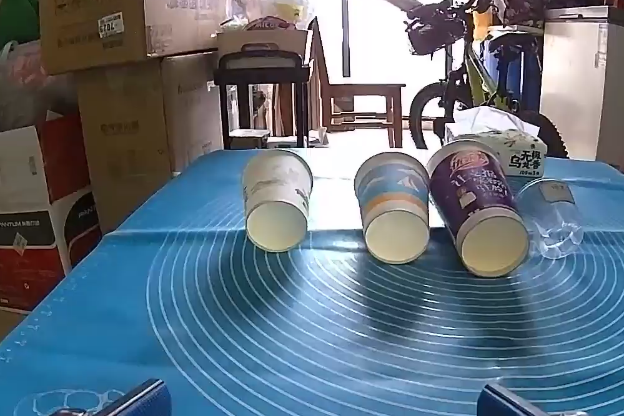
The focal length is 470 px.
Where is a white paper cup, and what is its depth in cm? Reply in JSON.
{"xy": [276, 177], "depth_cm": 37.7}
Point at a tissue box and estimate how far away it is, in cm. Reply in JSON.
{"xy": [519, 152], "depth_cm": 55.8}
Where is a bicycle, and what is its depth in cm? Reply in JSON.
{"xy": [439, 25], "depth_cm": 144.5}
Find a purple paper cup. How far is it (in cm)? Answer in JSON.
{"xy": [470, 192], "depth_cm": 34.5}
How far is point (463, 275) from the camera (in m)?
0.346
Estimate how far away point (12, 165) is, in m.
0.885
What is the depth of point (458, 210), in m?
0.344
